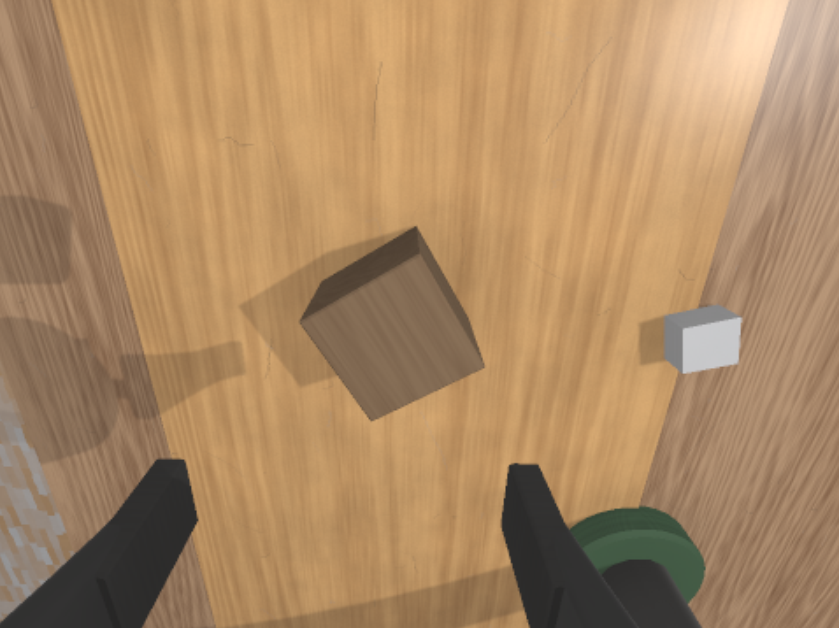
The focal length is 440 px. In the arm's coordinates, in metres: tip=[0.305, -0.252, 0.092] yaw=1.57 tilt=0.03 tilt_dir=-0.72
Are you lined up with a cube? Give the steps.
Cube: at (392, 327)
Spot straight below the gripper: (372, 334)
Gap right in the picture ~ 0.008 m
Gap up in the picture ~ 0.003 m
Picture right, in the arm's axes = (cos(yaw), sin(yaw)) = (cos(1.57), sin(1.57)) = (0.001, 1.000)
Picture up, in the arm's axes = (-sin(yaw), cos(yaw)) = (-1.000, 0.001)
Move = gap right * picture right + gap up * picture up = 0.008 * (0.001, 1.000) + 0.003 * (-1.000, 0.001) = (-0.003, 0.008) m
Target = tip + move = (0.305, -0.252) + (-0.003, 0.008) = (0.302, -0.244) m
Length of the move = sqrt((-0.003)**2 + 0.008**2) = 0.009 m
Lined up (within 0.02 m)? 0.009 < 0.02, so yes
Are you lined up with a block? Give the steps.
Block: at (701, 339)
Spot straight below the gripper: (372, 334)
Gap right in the picture ~ 0.158 m
Gap up in the picture ~ -0.018 m
Picture right, in the arm's axes = (cos(yaw), sin(yaw)) = (cos(1.57), sin(1.57)) = (0.001, 1.000)
Picture up, in the arm's axes = (-sin(yaw), cos(yaw)) = (-1.000, 0.001)
Move = gap right * picture right + gap up * picture up = 0.158 * (0.001, 1.000) + (-0.018) * (-1.000, 0.001) = (0.018, 0.158) m
Target = tip + move = (0.305, -0.252) + (0.018, 0.158) = (0.323, -0.094) m
Length of the move = sqrt(0.018**2 + 0.158**2) = 0.159 m
Lined up (within 0.02 m)? 0.159 >= 0.02, so no
